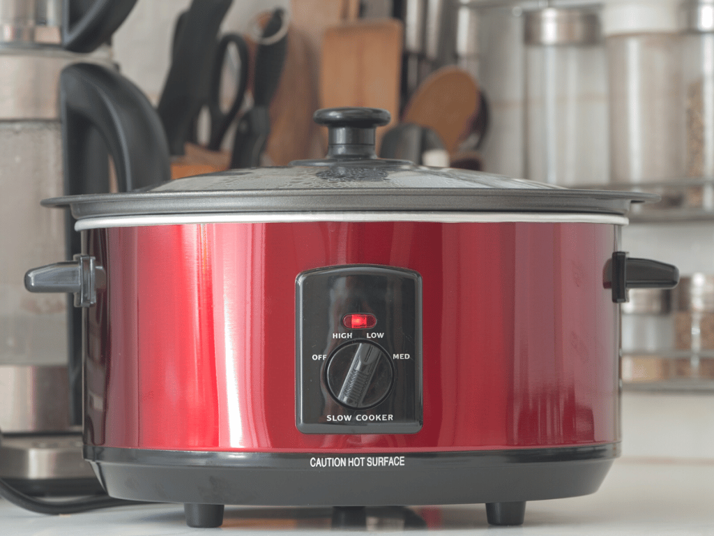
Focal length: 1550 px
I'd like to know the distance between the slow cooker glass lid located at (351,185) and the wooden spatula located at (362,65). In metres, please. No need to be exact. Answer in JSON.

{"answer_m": 0.5}

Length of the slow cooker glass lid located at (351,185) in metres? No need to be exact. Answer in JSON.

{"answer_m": 0.4}

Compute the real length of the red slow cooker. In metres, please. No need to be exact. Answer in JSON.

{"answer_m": 0.4}

